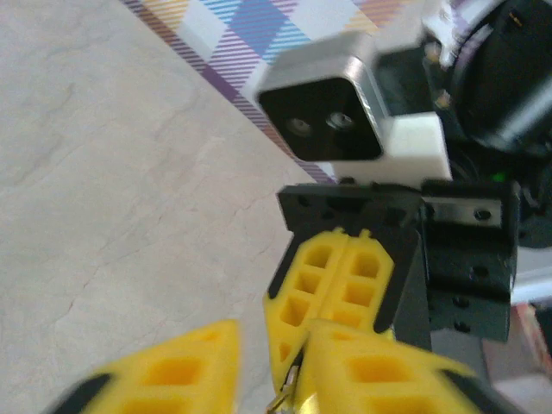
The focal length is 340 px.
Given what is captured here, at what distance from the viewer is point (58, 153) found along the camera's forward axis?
0.381 meters

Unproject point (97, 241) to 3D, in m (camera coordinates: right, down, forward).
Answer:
(-0.182, 0.035, 0.354)

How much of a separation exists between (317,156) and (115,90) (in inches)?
17.90

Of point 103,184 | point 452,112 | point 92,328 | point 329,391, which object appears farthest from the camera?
point 103,184

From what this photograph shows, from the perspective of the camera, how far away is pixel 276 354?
11.5 centimetres

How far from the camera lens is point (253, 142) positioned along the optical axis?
617mm

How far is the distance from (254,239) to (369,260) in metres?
0.368

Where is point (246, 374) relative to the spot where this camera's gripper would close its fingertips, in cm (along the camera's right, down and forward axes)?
(-2.8, 14.6, 27.3)

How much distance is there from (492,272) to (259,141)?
0.531 meters

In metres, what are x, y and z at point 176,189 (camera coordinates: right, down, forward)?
(-0.127, -0.025, 0.453)

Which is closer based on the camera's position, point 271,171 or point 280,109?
point 280,109

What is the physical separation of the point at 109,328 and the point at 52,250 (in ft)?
0.305

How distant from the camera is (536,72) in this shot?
5.55 inches

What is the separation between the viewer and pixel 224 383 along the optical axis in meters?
0.073

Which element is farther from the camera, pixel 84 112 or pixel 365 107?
pixel 84 112

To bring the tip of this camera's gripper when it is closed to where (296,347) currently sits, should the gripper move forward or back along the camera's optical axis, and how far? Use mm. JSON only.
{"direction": "forward", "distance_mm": 20}

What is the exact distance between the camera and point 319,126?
12.3 cm

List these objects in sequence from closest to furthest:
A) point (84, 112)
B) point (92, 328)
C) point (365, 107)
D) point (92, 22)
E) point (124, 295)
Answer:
point (365, 107) → point (92, 328) → point (124, 295) → point (84, 112) → point (92, 22)

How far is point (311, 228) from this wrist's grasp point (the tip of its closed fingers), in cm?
6.1

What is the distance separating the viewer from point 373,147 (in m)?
0.124

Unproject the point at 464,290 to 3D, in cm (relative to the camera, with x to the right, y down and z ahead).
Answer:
(8.2, 3.5, 14.2)

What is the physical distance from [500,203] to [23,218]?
1.249ft

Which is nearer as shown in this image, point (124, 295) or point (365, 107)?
point (365, 107)

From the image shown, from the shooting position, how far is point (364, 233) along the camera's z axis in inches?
5.10

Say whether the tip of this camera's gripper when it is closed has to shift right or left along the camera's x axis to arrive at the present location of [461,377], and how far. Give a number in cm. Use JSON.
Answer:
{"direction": "right", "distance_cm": 3.4}

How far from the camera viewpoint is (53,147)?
0.383 metres

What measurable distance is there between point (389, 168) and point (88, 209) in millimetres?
333
